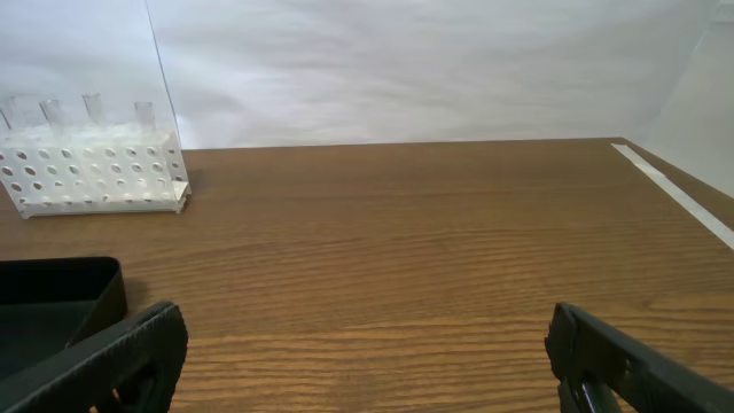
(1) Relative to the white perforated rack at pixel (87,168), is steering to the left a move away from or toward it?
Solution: toward
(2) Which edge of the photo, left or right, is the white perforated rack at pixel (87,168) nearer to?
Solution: left
